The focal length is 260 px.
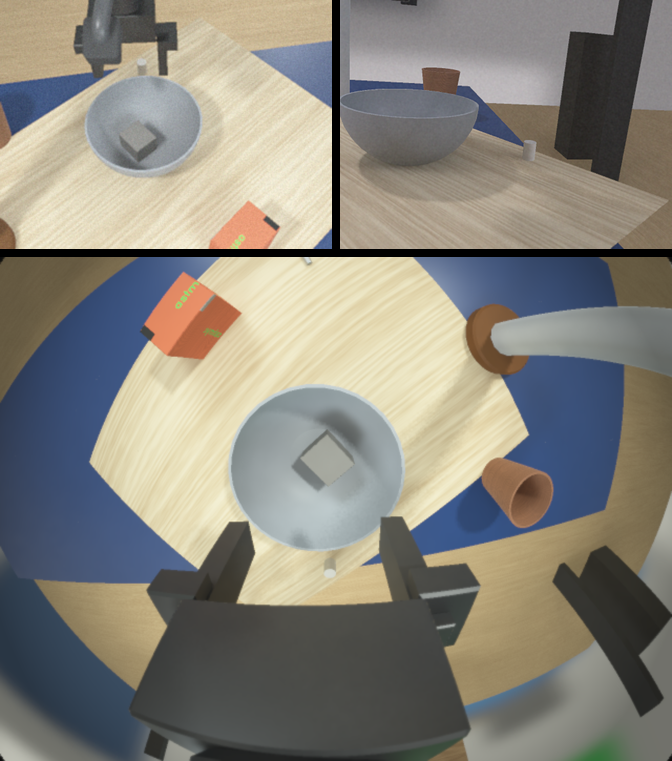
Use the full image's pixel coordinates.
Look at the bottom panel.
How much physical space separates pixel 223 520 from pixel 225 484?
0.178 ft

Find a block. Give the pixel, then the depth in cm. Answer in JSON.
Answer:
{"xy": [328, 458], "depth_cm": 26.0}

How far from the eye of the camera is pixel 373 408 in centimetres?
20.7

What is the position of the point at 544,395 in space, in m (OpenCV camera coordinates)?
(0.293, -0.160, 0.255)

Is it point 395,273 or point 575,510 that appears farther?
point 575,510

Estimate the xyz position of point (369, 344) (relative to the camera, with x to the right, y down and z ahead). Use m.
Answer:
(0.036, -0.179, 0.239)

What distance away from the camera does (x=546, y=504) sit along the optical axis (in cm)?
24.3

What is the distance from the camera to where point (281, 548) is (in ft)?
1.175

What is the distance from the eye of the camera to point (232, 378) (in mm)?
252

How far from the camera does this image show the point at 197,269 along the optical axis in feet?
0.595

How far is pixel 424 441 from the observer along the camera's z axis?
291 millimetres

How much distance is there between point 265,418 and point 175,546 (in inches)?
10.48

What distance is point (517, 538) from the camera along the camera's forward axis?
4.701 feet

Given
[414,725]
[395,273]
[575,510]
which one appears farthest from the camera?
[575,510]

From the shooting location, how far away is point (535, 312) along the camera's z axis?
201mm

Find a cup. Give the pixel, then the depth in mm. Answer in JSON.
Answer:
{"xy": [526, 496], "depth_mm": 275}

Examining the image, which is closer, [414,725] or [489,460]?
[414,725]

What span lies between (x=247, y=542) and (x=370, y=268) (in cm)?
30.1

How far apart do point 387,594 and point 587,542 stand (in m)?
1.909

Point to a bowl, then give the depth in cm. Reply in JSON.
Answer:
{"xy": [294, 488], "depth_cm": 30.7}

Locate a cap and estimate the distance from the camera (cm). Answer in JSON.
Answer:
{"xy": [330, 568], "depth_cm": 34.7}

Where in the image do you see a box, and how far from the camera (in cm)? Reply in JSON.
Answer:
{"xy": [189, 320], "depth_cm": 15.6}
